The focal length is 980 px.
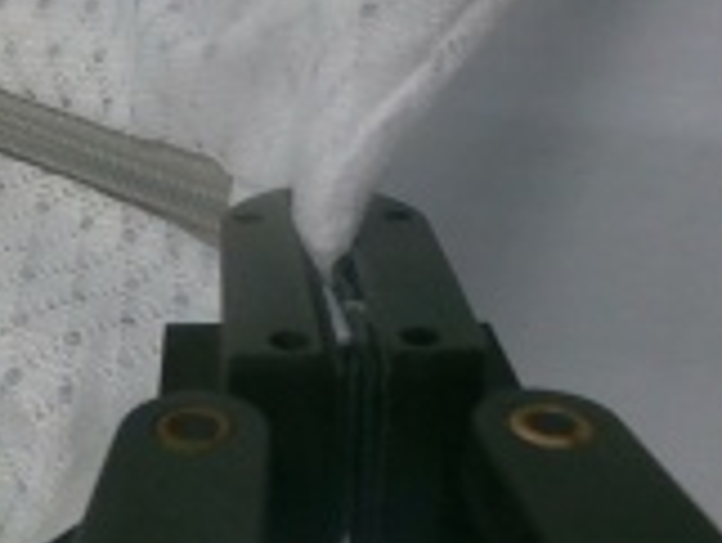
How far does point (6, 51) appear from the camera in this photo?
161 millimetres

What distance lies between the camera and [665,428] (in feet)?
0.463

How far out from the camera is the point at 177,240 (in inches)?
5.67

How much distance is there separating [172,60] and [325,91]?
0.132ft

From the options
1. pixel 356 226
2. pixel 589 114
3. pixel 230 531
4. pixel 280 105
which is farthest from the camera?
pixel 589 114

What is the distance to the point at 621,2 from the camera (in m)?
0.162

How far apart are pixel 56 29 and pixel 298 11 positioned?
44 mm

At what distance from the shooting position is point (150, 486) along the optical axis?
65mm

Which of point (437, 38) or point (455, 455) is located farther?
point (437, 38)

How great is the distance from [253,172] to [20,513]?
2.79 inches

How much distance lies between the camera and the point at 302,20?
144 millimetres

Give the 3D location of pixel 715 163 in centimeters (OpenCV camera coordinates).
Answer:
(5.1, -1.6, 14.9)

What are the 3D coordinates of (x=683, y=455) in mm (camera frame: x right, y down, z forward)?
(43, 24, 139)

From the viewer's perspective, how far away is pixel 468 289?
15.7cm

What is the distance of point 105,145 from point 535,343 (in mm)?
74

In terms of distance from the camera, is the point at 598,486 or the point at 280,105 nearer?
the point at 598,486

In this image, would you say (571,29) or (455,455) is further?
(571,29)

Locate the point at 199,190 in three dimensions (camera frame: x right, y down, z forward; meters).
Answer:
(-0.024, -0.012, 0.144)

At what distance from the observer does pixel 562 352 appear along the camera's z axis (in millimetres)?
149

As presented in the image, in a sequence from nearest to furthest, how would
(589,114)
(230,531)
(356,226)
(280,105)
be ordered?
1. (230,531)
2. (356,226)
3. (280,105)
4. (589,114)

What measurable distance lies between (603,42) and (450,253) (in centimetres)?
4.2

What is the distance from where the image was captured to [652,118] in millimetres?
154

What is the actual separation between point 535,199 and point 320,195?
0.062 metres
